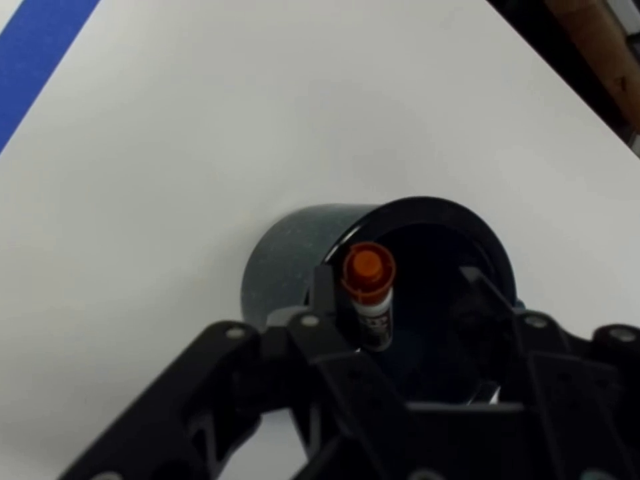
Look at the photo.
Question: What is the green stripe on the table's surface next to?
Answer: The stripe is blue, not green

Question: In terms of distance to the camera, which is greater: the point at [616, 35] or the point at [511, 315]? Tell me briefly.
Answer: The point at [616, 35], I'd say.

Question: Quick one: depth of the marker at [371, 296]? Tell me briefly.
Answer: About 6.3 inches.

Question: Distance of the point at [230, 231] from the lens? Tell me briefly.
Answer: I'd say 9.9 inches.

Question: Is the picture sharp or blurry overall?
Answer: Blurry

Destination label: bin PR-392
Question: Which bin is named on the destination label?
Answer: PR-392

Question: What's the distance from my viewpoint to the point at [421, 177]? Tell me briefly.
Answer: The camera is 11.7 inches from the point at [421, 177].

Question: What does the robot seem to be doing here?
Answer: Placing or picking a marker at a mug

